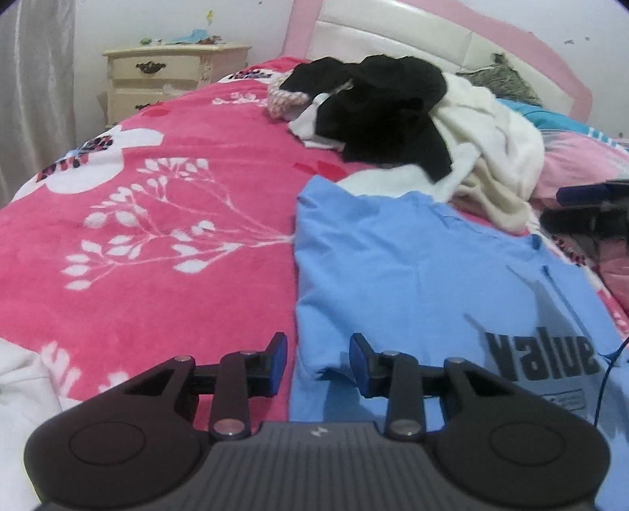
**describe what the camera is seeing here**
A black two-fingered gripper is over a bed with a pink floral cover, a blue shirt and a pile of black and white clothes, with a padded headboard and a cream nightstand behind.

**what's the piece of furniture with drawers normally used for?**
It's normally used for storing small items and setting things on top beside a bed.

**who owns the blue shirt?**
Can't tell from the photo, nothing in it shows who the shirt belongs to.

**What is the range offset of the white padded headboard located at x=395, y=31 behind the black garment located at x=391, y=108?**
0.555 metres

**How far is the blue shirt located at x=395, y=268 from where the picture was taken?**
0.230 metres

